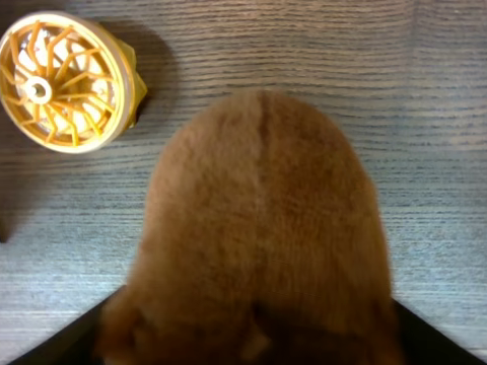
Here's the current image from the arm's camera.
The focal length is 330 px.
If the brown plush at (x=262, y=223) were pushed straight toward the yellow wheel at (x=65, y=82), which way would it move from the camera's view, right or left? Left
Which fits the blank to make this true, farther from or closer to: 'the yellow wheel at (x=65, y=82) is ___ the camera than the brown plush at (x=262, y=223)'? Farther from
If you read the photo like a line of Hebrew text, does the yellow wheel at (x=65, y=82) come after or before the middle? After
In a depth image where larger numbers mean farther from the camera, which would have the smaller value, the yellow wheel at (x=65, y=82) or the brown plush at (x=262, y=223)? The brown plush
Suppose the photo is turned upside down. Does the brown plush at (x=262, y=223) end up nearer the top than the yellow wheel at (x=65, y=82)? Yes
